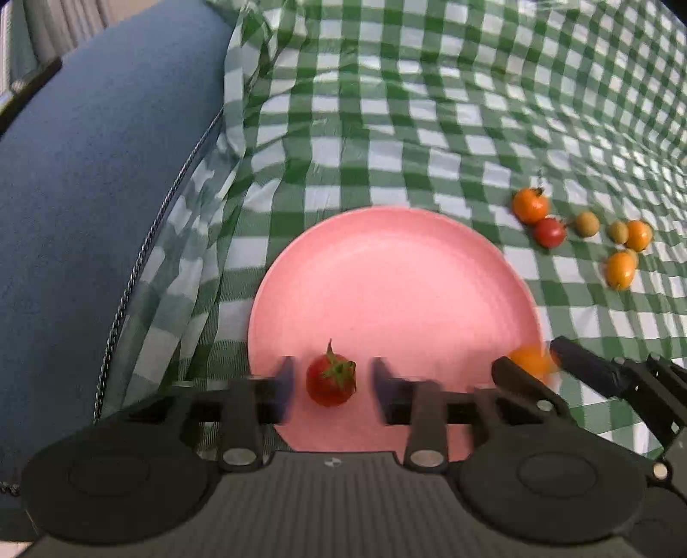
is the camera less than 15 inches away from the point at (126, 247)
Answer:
yes
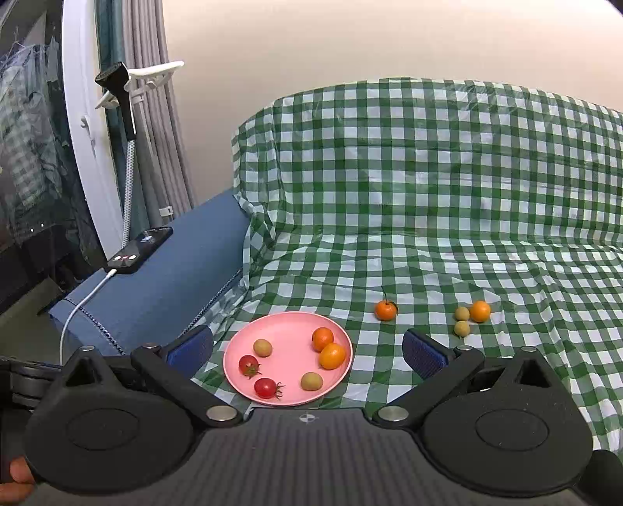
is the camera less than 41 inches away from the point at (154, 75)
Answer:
yes
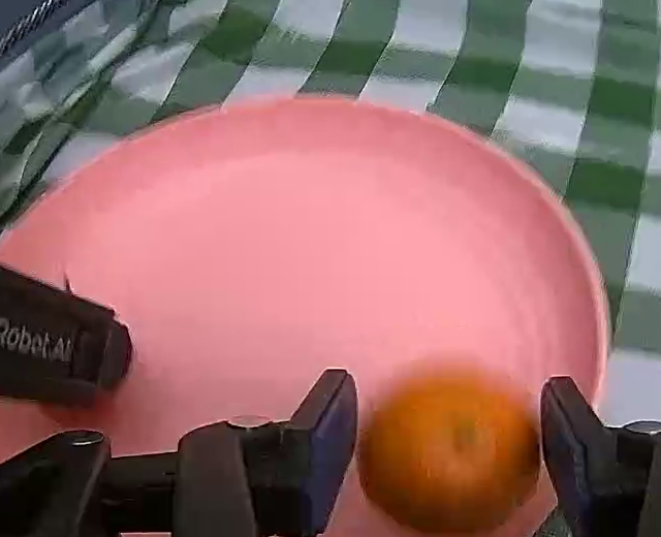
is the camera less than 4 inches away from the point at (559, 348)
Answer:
no
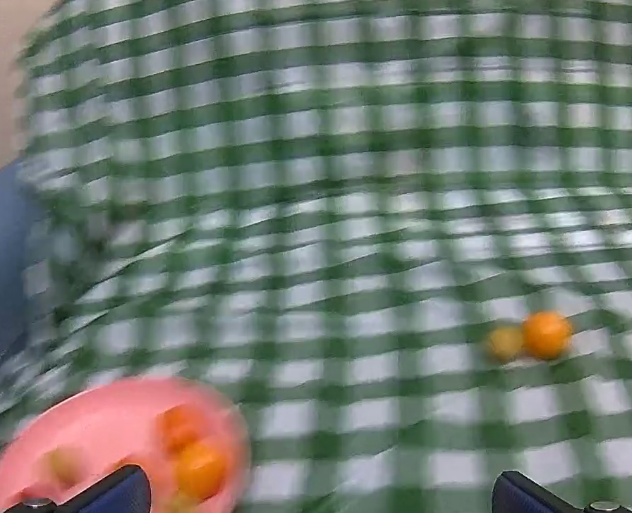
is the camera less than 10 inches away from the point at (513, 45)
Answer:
no
